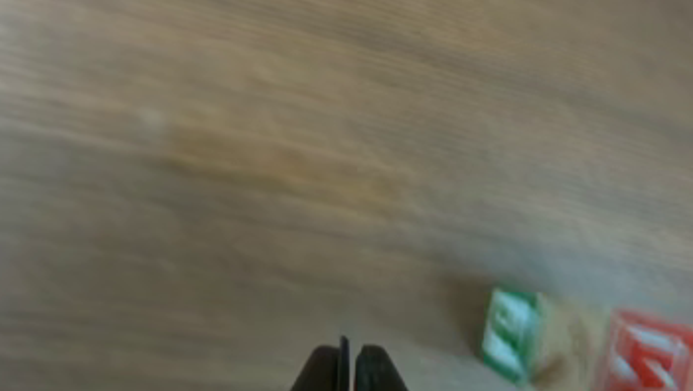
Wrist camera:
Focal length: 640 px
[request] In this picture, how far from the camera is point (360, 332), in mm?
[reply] 221 mm.
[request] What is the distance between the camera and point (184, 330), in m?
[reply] 0.20 m.
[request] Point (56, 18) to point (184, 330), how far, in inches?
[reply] 4 in.
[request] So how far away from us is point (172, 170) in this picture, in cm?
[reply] 20 cm.
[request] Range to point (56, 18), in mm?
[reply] 190 mm.
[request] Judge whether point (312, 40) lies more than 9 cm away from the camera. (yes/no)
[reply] Yes.
